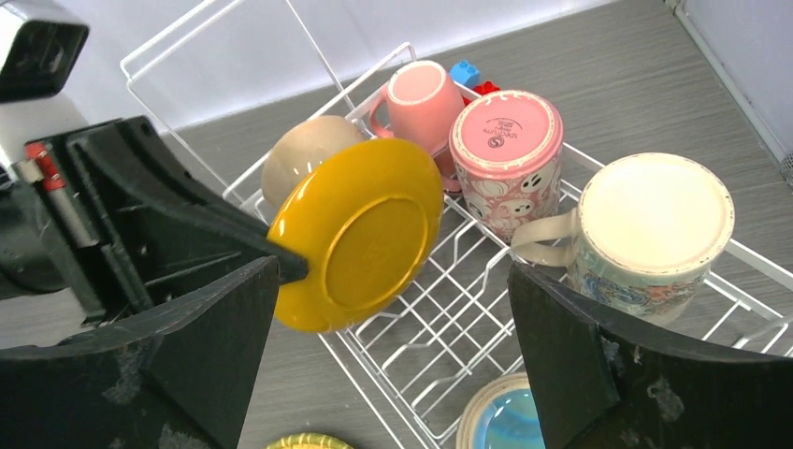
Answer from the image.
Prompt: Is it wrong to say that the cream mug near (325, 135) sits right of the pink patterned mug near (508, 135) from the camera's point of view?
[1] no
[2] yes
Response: 2

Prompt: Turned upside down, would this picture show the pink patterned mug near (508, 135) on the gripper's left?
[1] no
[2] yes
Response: 2

